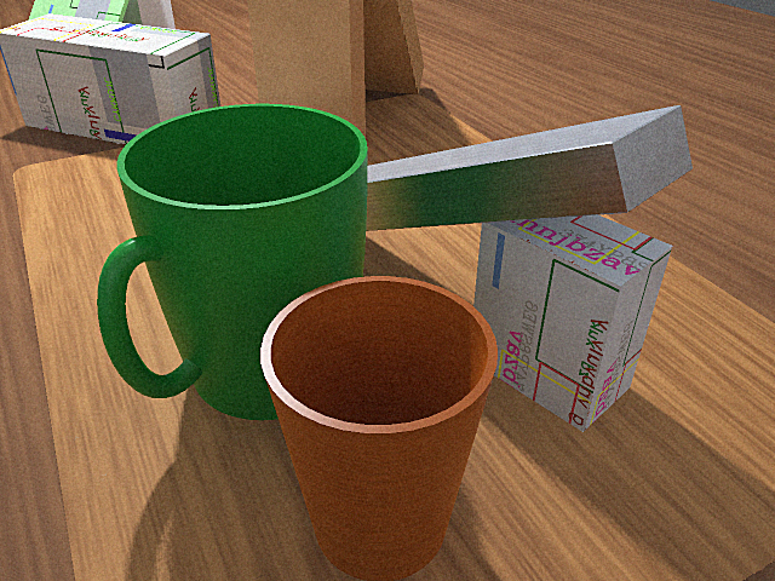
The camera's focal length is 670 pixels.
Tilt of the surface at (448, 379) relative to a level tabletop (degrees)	83°
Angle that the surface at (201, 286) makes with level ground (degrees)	87°
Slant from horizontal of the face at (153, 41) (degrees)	0°
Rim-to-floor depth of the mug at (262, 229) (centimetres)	11.0 centimetres
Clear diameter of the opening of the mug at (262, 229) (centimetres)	9.3 centimetres
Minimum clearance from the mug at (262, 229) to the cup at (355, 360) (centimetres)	2.2 centimetres
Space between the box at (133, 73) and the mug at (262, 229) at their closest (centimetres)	21.2 centimetres
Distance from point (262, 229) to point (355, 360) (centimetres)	6.0 centimetres
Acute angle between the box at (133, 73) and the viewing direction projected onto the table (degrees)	69°
